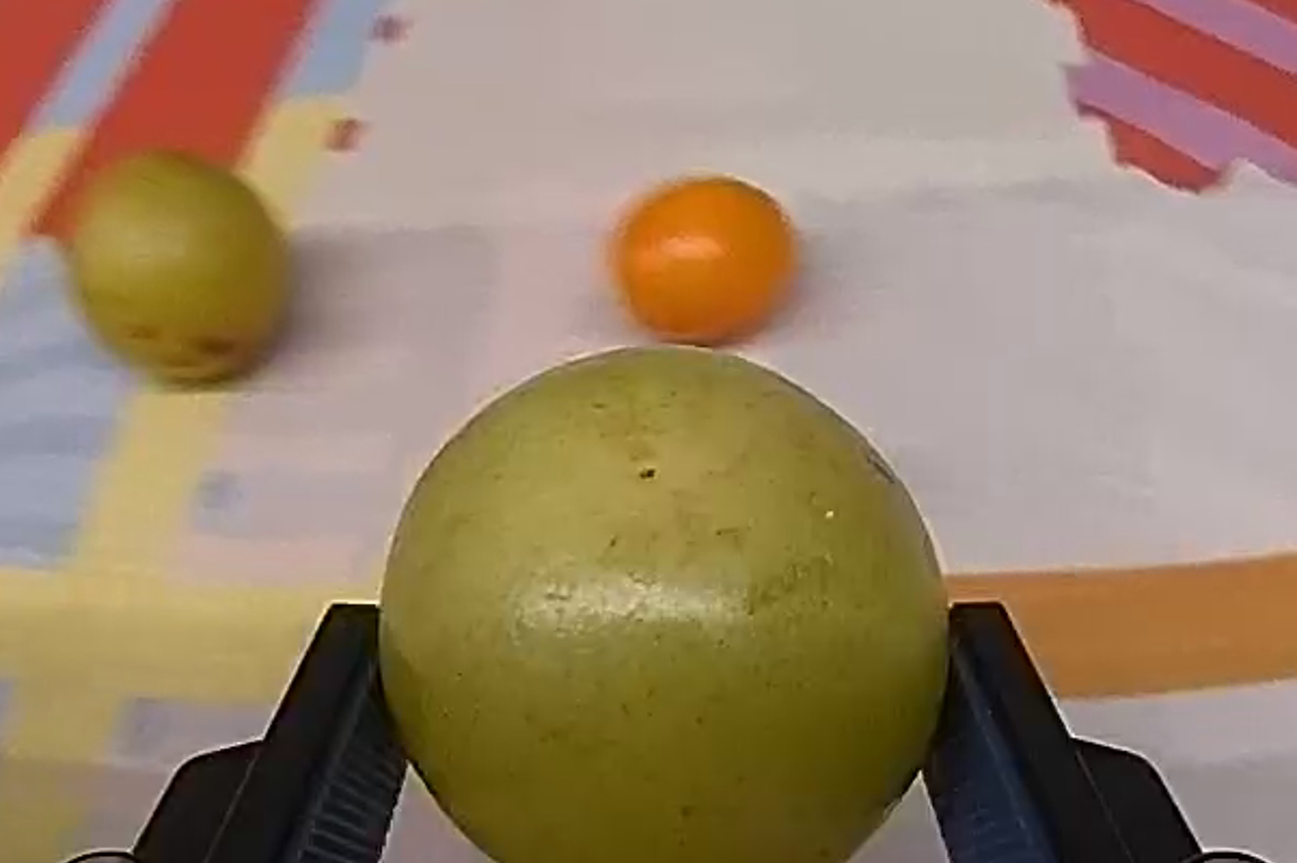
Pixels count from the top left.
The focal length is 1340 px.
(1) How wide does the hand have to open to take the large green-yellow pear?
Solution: 0.046 meters
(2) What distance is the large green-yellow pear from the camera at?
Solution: 0.093 meters
